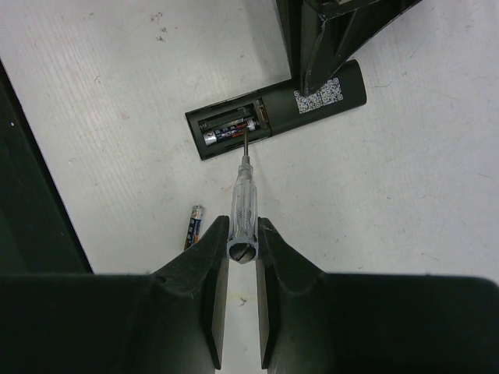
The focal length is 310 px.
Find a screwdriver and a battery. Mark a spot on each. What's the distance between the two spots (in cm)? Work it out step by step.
Screwdriver: at (243, 234), depth: about 12.1 cm
Battery: at (231, 132), depth: about 24.5 cm
Gap in the image plane: about 6.3 cm
Depth gap = 24.5 - 12.1 = 12.4 cm
Distance = sqrt(gap in the image plane^2 + depth gap^2) = sqrt(6.3^2 + 12.4^2) = 13.9 cm
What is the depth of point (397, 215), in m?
0.294
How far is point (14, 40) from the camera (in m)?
0.222
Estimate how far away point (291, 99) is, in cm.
24.9
